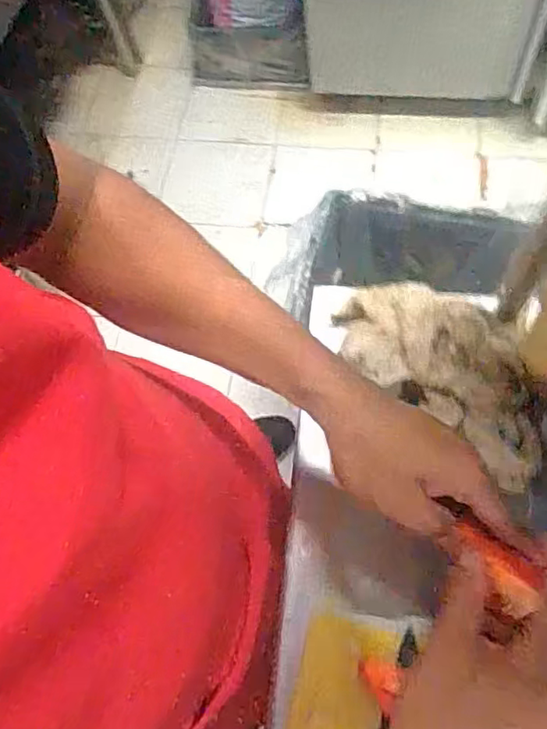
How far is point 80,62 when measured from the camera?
5.292ft

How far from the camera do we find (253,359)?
0.348 meters

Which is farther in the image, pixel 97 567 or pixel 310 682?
pixel 310 682

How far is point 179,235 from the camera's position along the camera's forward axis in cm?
35.2

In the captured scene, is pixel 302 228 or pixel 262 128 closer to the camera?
pixel 302 228

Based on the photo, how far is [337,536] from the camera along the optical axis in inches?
18.52

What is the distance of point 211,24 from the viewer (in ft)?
4.934

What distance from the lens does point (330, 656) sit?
0.435 m

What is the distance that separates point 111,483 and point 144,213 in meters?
0.168

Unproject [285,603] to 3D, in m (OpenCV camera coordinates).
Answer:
(0.013, 0.169, 0.451)

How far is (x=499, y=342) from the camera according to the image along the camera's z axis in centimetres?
46.3

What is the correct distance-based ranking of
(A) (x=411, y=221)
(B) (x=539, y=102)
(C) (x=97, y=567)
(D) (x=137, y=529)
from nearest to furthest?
1. (C) (x=97, y=567)
2. (D) (x=137, y=529)
3. (A) (x=411, y=221)
4. (B) (x=539, y=102)

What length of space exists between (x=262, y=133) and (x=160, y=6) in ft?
1.458

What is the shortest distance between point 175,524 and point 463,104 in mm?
1509

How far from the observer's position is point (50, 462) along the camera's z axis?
0.222 meters

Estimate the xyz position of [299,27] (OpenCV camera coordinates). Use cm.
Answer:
(7.2, -88.5, 141.7)

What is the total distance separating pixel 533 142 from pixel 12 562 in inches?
63.58

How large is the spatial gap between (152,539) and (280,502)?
20.0cm

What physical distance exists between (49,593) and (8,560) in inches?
0.98

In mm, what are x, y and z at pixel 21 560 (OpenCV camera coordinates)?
(-82, 63, 215)

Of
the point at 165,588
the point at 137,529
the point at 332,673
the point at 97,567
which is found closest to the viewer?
the point at 97,567

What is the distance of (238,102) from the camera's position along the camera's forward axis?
157.2cm

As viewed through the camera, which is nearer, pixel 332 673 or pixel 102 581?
pixel 102 581
